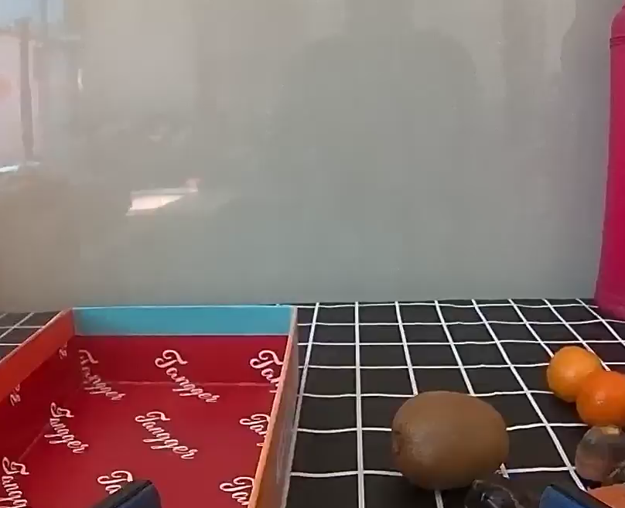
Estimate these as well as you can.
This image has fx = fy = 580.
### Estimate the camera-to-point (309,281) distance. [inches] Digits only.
23.7

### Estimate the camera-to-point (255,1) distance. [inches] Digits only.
21.6

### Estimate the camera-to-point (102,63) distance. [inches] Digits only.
22.4

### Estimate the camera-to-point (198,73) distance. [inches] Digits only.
22.3

